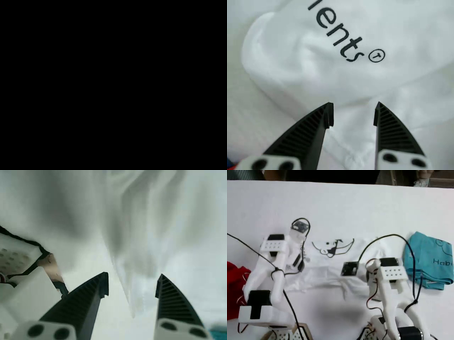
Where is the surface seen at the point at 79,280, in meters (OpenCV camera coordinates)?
(-0.040, 0.027, 0.169)

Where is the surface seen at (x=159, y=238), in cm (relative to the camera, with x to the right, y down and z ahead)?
(3.6, -1.4, 13.3)

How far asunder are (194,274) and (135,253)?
5.6 centimetres

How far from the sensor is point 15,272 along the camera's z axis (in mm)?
158

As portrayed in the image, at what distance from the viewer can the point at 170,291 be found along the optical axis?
106mm

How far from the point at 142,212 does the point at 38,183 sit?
3.38 inches

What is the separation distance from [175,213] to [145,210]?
0.074 feet

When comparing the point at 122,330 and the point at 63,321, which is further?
the point at 122,330

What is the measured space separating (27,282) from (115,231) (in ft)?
0.266

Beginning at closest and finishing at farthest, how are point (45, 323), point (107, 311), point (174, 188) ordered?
point (45, 323) → point (174, 188) → point (107, 311)

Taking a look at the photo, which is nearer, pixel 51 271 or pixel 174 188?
pixel 174 188

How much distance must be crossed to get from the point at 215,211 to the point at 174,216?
0.092 feet

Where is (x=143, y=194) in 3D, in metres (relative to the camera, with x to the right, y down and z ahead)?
(0.020, -0.045, 0.119)

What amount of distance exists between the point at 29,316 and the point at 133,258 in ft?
0.312

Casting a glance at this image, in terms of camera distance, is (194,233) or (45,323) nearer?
(45,323)

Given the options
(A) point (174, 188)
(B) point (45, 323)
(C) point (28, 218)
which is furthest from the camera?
(C) point (28, 218)

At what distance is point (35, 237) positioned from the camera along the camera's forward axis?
153mm

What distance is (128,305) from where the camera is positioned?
0.174 m

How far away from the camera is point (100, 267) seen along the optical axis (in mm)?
157

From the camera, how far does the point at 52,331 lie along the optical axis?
0.233 ft

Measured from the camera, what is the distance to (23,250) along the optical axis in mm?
146

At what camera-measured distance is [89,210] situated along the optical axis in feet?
0.434

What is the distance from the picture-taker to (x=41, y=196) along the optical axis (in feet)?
0.439
